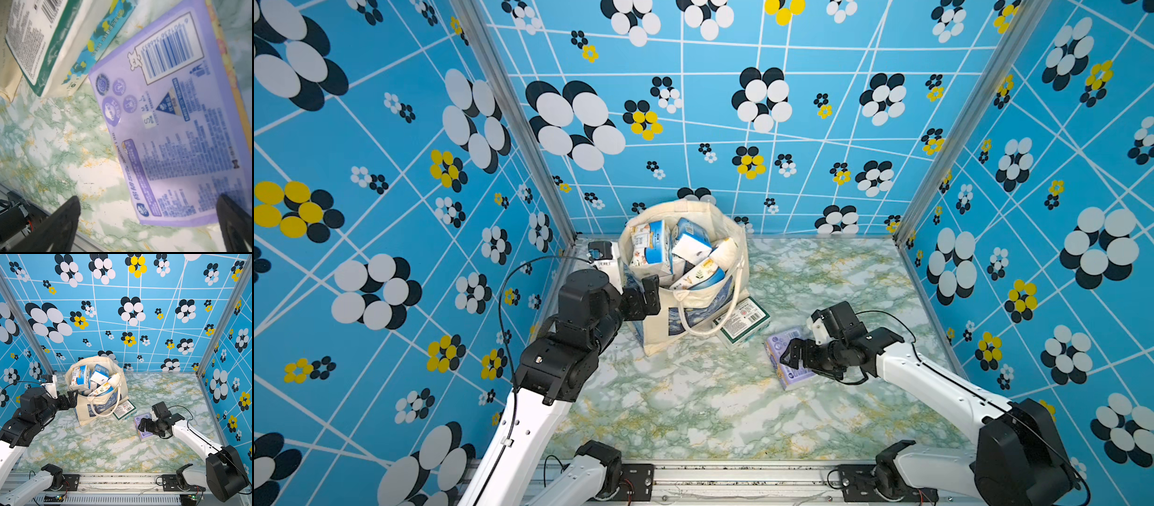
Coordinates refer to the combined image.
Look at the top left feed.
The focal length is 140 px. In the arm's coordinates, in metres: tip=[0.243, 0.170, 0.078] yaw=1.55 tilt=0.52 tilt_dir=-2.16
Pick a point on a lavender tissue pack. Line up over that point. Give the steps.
Lavender tissue pack: pixel (182, 130)
Where the gripper would land: (152, 192)
Error right in the image ≈ 0.019 m
Error up in the image ≈ 0.047 m
Image right, in the arm's axes = (cos(yaw), sin(yaw)) = (cos(1.55), sin(1.55)) = (0.021, 1.000)
Image up, in the arm's axes = (-sin(yaw), cos(yaw)) = (-1.000, 0.021)
Move = error right · image right + error up · image up = 0.019 · (0.021, 1.000) + 0.047 · (-1.000, 0.021) = (-0.047, 0.020) m
New position = tip + move = (0.243, 0.170) + (-0.047, 0.020) = (0.196, 0.190) m
Distance to move = √((-0.047)² + 0.020²) = 0.051 m
Lined up before moving (within 0.02 m)? 0.051 ≥ 0.02, so no
